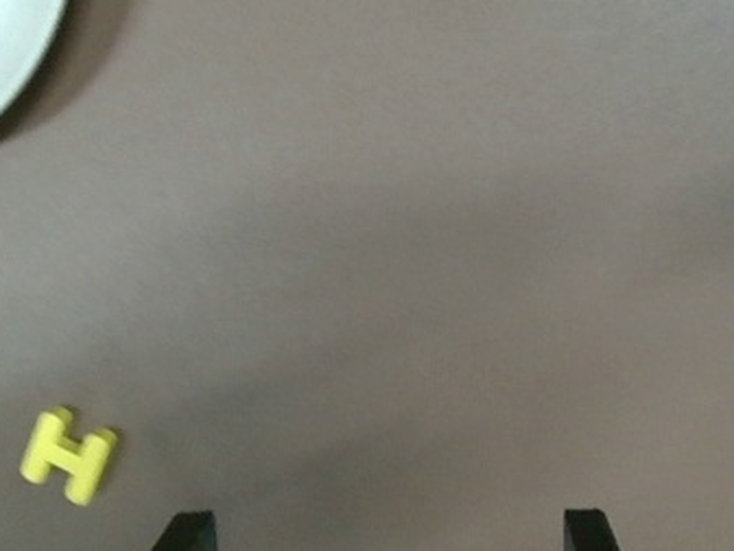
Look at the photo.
The camera is separated from the surface at (271, 125) by 31.5 centimeters.
A straight line from the surface at (444, 195) to the surface at (379, 538) would be 14.0 centimeters long.
The depth of the surface at (379, 538) is 34.3 centimeters.
The distance between the lens and the surface at (280, 547) is 35.3 centimeters.
The surface at (634, 38) appears at a camera distance of 28.1 centimeters.
Along the camera's viewing axis, the surface at (645, 519) is 31.8 centimeters out.
